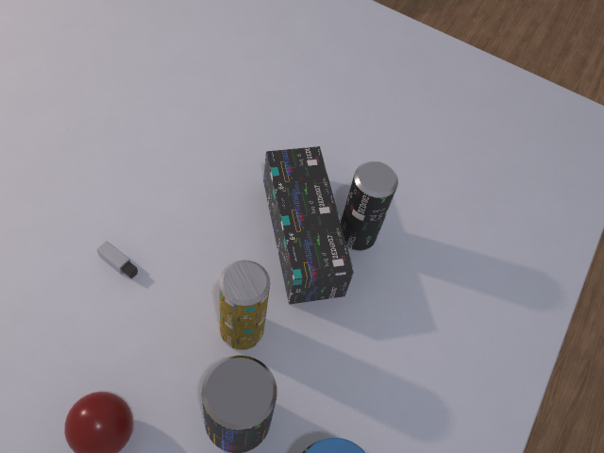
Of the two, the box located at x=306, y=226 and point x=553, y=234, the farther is point x=553, y=234.
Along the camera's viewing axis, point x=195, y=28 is 103.6 cm out.
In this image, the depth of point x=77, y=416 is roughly 63.2 cm.
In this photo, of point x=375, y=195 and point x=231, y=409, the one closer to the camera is point x=231, y=409.
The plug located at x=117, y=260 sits 77.8 cm from the camera.
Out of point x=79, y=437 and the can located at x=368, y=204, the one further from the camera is the can located at x=368, y=204.
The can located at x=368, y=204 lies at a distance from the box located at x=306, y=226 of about 8.2 cm.
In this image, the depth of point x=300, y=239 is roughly 76.3 cm.
